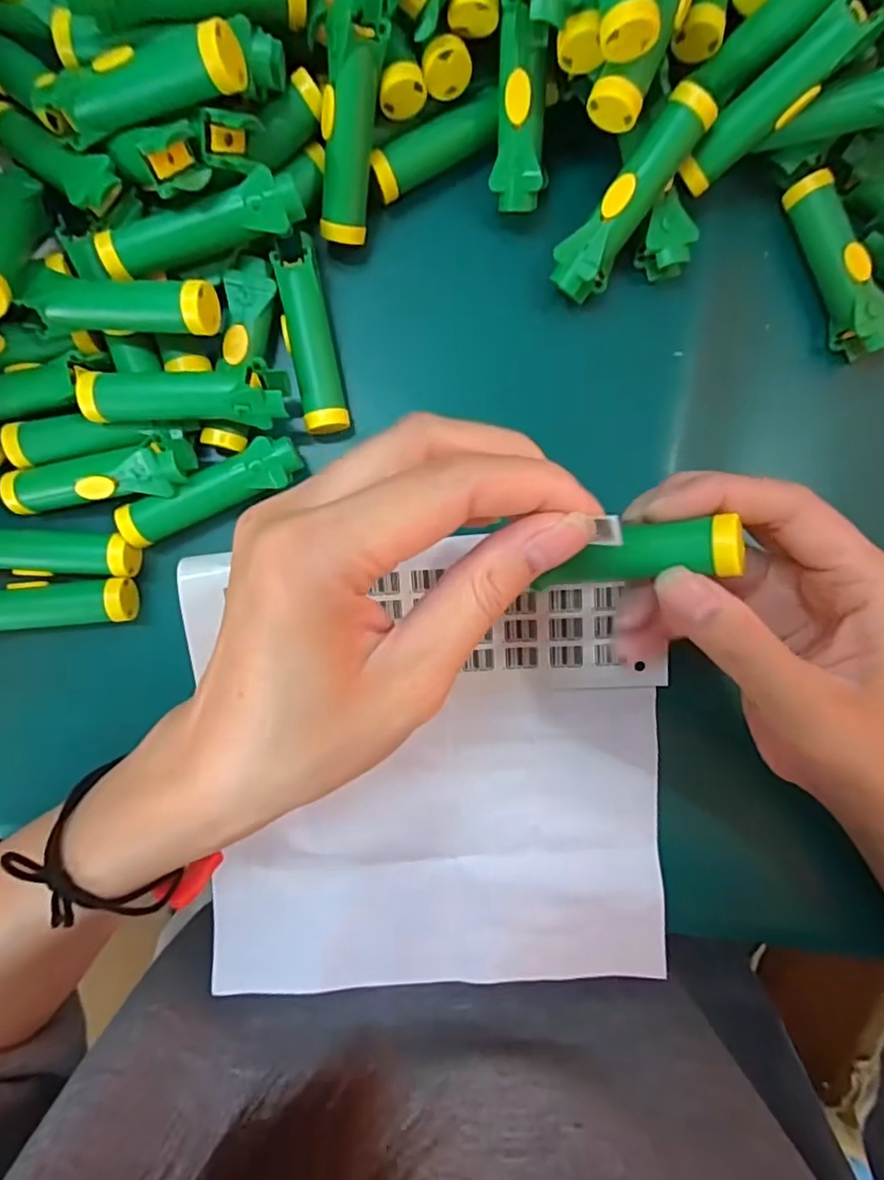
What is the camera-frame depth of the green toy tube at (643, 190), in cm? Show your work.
Opposite edges: (701, 85), (563, 294)
Actual size across the line of sight ≈ 10.3 cm
Size in the image = √((701 − 563)² + (294 − 85)²) = 250 px
Focal length ≈ 600 px
Depth = focal length × actual size / size in the image = 600 × 10.3 / 250 = 24.7 cm
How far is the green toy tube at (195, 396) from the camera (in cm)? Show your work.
Opposite edges: (75, 393), (284, 401)
Actual size across the line of sight ≈ 8.6 cm
Size in the image = √((284 − 75)² + (401 − 393)²) = 209 px
Depth = focal length × actual size / size in the image = 600 × 8.6 / 209 = 24.7 cm
